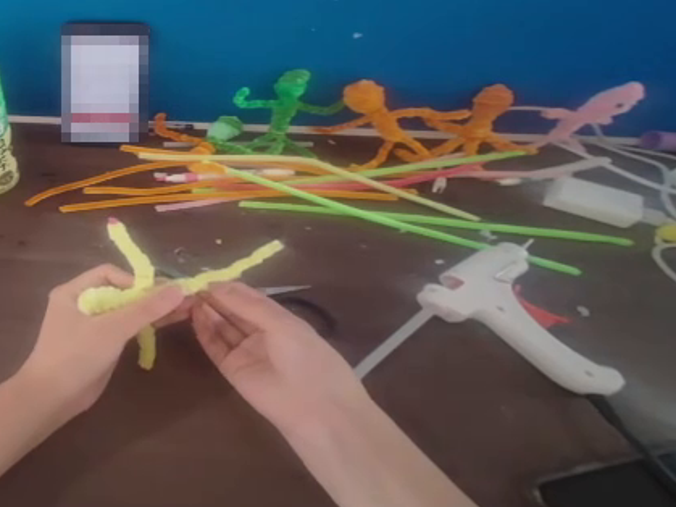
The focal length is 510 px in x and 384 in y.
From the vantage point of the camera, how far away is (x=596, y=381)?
453 millimetres

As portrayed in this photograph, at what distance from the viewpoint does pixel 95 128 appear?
475 millimetres

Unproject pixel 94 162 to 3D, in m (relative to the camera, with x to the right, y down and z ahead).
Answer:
(-0.216, -0.107, 0.474)

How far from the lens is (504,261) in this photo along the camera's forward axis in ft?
1.615

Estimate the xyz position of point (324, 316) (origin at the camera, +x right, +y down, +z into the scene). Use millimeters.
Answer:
(-11, 59, 435)

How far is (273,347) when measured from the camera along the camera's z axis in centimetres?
34.0

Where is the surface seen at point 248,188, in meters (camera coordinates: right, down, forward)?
(-0.067, -0.071, 0.486)

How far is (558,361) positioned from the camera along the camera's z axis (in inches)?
17.81

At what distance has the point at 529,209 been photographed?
0.577 metres

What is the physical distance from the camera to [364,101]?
0.513 meters

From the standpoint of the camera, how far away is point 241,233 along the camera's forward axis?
1.510 ft

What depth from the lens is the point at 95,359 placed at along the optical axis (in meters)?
0.292
